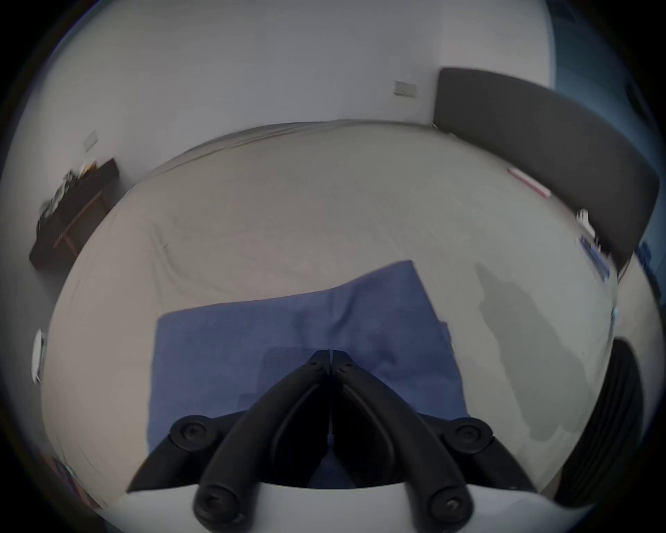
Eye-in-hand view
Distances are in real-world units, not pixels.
point (444, 218) / point (374, 387) distance: 28.1 centimetres.
point (481, 169) / point (176, 247) distance: 81.5 centimetres.
point (240, 335) / point (446, 166) distance: 59.9 centimetres.
foreground pick, point (374, 387) vs point (240, 335): Point (374, 387).
point (176, 247) range from camera: 24.2 centimetres.
camera range to point (444, 218): 26.8 centimetres.
